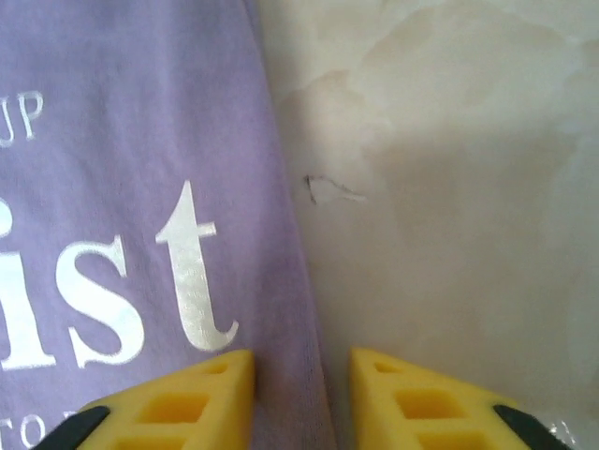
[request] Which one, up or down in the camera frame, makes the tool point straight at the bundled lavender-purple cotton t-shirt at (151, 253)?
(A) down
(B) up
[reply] B
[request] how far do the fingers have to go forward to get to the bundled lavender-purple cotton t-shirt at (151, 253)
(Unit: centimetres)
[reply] 1.7 cm.
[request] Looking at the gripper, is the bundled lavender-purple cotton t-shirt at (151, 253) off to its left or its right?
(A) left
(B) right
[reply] A
